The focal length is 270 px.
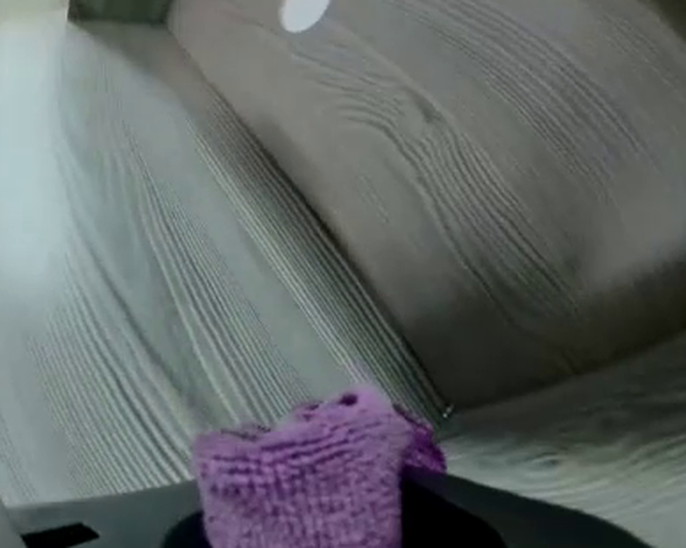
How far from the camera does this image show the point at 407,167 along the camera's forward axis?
167mm

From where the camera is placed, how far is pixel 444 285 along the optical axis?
169mm

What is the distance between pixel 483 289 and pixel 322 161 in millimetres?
149

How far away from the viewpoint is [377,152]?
0.581 ft

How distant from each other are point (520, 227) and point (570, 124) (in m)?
0.061

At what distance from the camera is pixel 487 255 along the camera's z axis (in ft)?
0.491

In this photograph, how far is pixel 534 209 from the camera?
5.06 inches

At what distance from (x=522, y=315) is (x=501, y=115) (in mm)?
116

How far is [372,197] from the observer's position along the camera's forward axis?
187 mm

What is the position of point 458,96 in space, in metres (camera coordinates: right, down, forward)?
(0.065, -0.105, 0.137)

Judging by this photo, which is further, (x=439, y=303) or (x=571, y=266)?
(x=439, y=303)

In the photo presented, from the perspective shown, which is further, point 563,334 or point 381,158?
point 381,158

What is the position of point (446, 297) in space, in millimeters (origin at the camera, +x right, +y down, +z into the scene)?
(69, 15, 169)

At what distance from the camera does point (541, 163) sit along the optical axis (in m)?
0.121

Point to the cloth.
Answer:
(304, 501)

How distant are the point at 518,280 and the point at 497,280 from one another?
0.013m

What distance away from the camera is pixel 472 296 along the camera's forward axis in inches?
6.26
